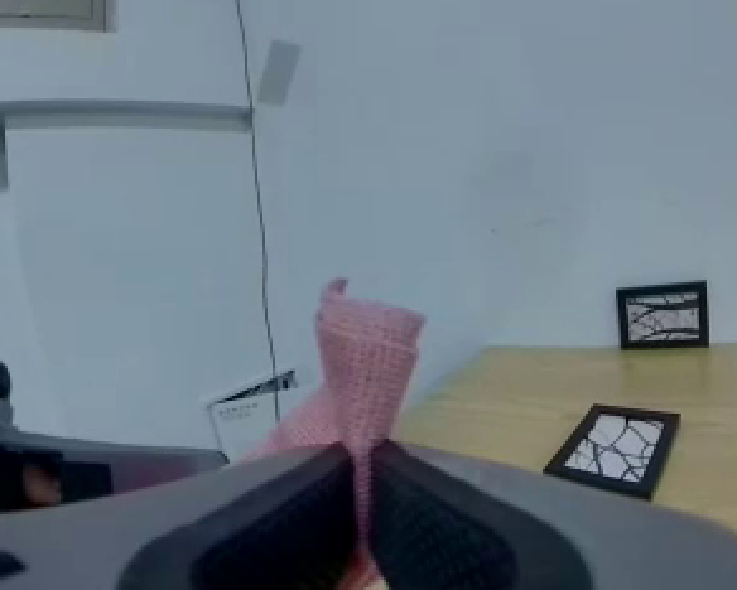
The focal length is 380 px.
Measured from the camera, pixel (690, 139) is 46 cm away.
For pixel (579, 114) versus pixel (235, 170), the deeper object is pixel (235, 170).
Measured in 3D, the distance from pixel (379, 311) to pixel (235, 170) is 105 cm.
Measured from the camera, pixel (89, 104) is 71 cm away.
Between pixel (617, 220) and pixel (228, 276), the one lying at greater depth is pixel (228, 276).
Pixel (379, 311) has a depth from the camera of 11 cm.
